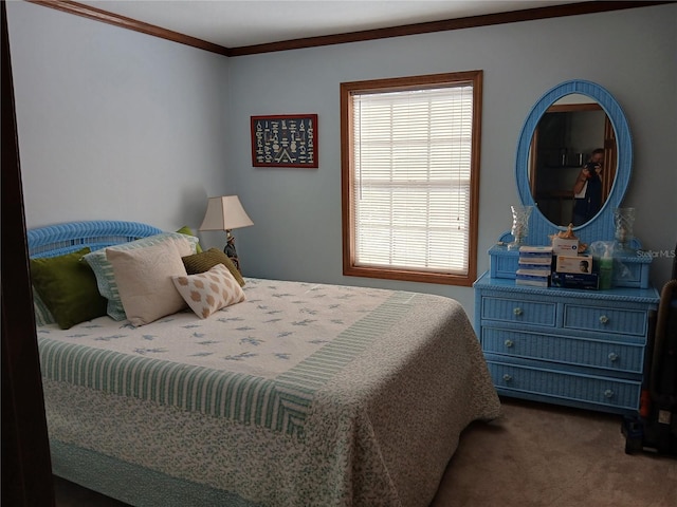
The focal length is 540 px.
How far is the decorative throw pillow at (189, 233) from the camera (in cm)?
372.9
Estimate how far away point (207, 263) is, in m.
3.26
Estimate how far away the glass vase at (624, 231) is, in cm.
325.8
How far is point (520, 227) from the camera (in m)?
3.49
